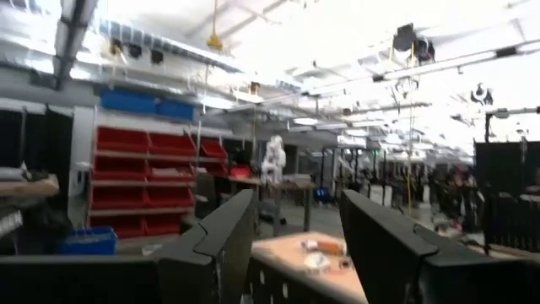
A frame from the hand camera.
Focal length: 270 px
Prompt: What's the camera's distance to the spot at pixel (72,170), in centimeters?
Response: That's 319.2 cm.

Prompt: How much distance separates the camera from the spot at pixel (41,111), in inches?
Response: The camera is 126.2 in from the spot at pixel (41,111).

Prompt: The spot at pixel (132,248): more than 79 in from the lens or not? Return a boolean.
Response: true

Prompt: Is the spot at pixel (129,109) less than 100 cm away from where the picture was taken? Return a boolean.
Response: false

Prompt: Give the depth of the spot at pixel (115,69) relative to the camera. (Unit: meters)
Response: I'd say 4.075 m.

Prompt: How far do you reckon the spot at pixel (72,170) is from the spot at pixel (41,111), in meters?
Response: roughly 0.786 m

